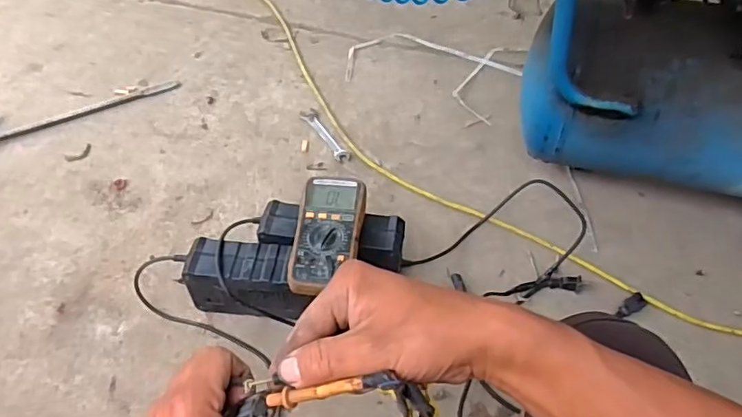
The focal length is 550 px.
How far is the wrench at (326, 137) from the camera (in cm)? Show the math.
Edge pixels: (305, 111), (345, 160)
True span parallel to the image plane ≈ 11.9 cm
Span in pixels = √((345 - 305)² + (160 - 111)²) = 63 px
Depth = focal length · true span / span in pixels = 550 · 11.9 / 63 = 103.9 cm
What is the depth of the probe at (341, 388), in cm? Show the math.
Edge pixels: (265, 401), (400, 380)
True span parallel to the image plane ≈ 7.9 cm
Span in pixels = √((400 - 265)² + (401 - 380)²) = 137 px
Depth = focal length · true span / span in pixels = 550 · 7.9 / 137 = 31.7 cm
